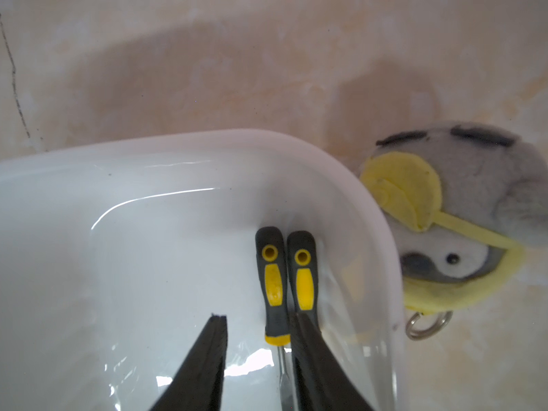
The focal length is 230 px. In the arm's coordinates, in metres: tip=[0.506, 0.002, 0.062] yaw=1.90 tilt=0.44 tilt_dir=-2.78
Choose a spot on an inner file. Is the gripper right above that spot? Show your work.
Inner file: pixel (272, 281)
Spot straight below the gripper: (257, 291)
Gap right in the picture ≈ 0.008 m
Gap up in the picture ≈ 0.010 m
Picture right, in the arm's axes = (cos(yaw), sin(yaw)) = (cos(1.90), sin(1.90)) = (-0.323, 0.946)
Picture up, in the arm's axes = (-sin(yaw), cos(yaw)) = (-0.946, -0.323)
Move = gap right × picture right + gap up × picture up = 0.008 × (-0.323, 0.946) + 0.010 × (-0.946, -0.323) = (-0.012, 0.004) m
Goal = tip + move = (0.506, 0.002) + (-0.012, 0.004) = (0.494, 0.006) m
Distance to move = √((-0.012)² + 0.004²) = 0.013 m
Lined up (within 0.02 m)? 0.013 < 0.02, so yes
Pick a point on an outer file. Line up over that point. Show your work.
Outer file: pixel (303, 281)
Spot straight below the gripper: (257, 291)
Gap right in the picture ≈ 0.025 m
Gap up in the picture ≈ 0.011 m
Picture right, in the arm's axes = (cos(yaw), sin(yaw)) = (cos(1.90), sin(1.90)) = (-0.323, 0.946)
Picture up, in the arm's axes = (-sin(yaw), cos(yaw)) = (-0.946, -0.323)
Move = gap right × picture right + gap up × picture up = 0.025 × (-0.323, 0.946) + 0.011 × (-0.946, -0.323) = (-0.018, 0.020) m
Goal = tip + move = (0.506, 0.002) + (-0.018, 0.020) = (0.488, 0.022) m
Distance to move = √((-0.018)² + 0.020²) = 0.027 m
Lined up before moving (within 0.02 m)? 0.027 ≥ 0.02, so no
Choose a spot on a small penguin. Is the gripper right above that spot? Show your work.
Small penguin: pixel (458, 213)
Spot straight below the gripper: (257, 291)
Gap right in the picture ≈ 0.071 m
Gap up in the picture ≈ 0.048 m
Picture right, in the arm's axes = (cos(yaw), sin(yaw)) = (cos(1.90), sin(1.90)) = (-0.323, 0.946)
Picture up, in the arm's axes = (-sin(yaw), cos(yaw)) = (-0.946, -0.323)
Move = gap right × picture right + gap up × picture up = 0.071 × (-0.323, 0.946) + 0.048 × (-0.946, -0.323) = (-0.068, 0.052) m
Goal = tip + move = (0.506, 0.002) + (-0.068, 0.052) = (0.438, 0.054) m
Distance to move = √((-0.068)² + 0.052²) = 0.086 m
Lined up (within 0.02 m)? 0.086 ≥ 0.02, so no
